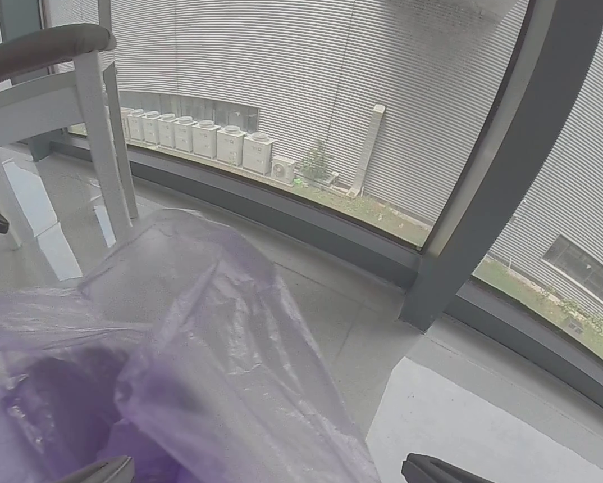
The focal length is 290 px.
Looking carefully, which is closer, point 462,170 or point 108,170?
point 108,170

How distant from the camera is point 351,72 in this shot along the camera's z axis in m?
0.547

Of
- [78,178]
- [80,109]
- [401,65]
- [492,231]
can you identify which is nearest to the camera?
[80,109]

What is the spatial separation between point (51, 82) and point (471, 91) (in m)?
0.586

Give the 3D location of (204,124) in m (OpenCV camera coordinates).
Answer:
(-0.246, -0.317, 0.745)

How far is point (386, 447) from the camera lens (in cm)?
35.4

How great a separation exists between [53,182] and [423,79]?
3.492ft

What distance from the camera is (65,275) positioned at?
0.500 meters

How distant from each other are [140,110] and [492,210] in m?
0.928

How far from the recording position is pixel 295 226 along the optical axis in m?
0.676

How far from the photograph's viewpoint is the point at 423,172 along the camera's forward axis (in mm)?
571

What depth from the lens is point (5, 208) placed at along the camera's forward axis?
0.650m

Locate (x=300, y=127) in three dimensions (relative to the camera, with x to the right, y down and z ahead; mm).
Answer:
(1, -254, 652)

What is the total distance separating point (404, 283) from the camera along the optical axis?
0.607m

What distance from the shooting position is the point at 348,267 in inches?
25.39

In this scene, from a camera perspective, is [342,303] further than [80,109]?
Yes

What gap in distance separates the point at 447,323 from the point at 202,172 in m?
0.708

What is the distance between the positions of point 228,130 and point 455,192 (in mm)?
539

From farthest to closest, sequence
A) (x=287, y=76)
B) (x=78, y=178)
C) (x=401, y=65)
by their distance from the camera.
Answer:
1. (x=78, y=178)
2. (x=287, y=76)
3. (x=401, y=65)

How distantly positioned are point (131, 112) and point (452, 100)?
86.9 cm

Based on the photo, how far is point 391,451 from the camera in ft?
1.148

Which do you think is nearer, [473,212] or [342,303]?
[473,212]

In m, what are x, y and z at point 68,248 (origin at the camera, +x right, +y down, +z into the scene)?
(-0.539, -0.012, 0.560)
